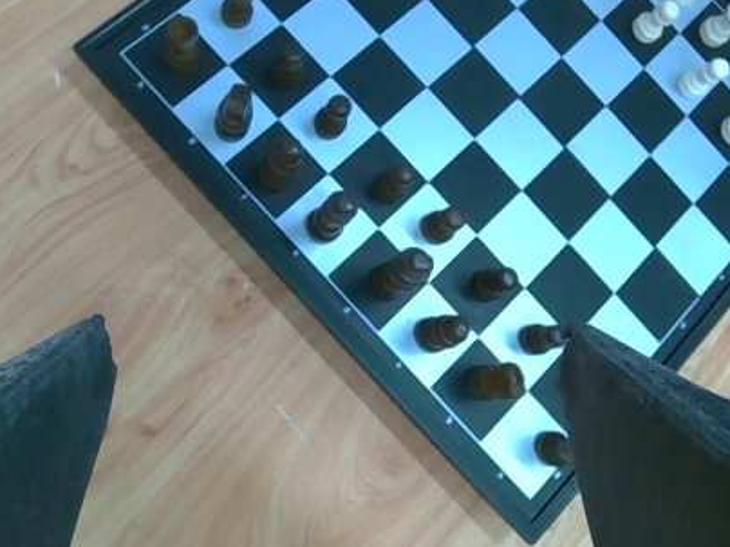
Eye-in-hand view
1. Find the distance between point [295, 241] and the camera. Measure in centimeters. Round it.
37
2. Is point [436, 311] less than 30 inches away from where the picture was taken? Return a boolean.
true
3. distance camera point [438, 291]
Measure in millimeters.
380
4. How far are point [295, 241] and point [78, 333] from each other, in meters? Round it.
0.24
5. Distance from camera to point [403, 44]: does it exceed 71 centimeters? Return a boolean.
false
